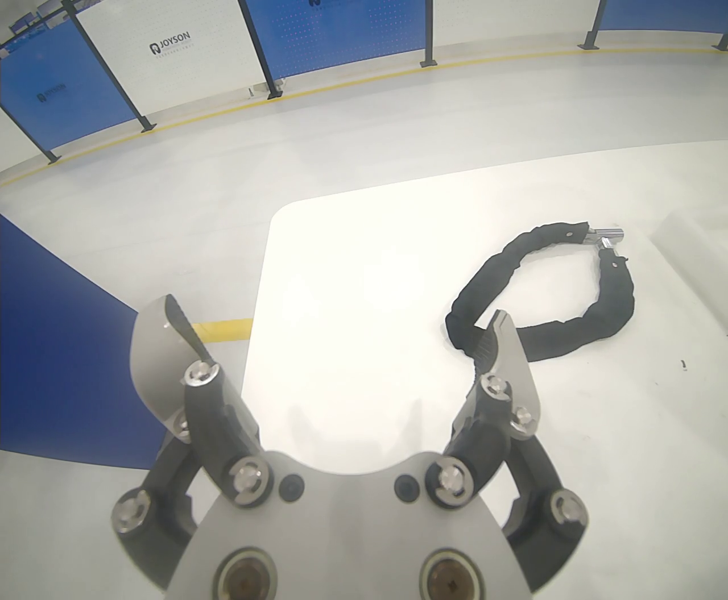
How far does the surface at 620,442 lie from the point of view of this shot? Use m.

0.23 m

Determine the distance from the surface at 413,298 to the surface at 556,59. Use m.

3.21 m

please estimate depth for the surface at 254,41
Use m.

2.21 m

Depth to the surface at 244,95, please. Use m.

2.60 m

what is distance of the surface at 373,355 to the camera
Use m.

0.32 m

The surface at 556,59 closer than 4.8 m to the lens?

yes

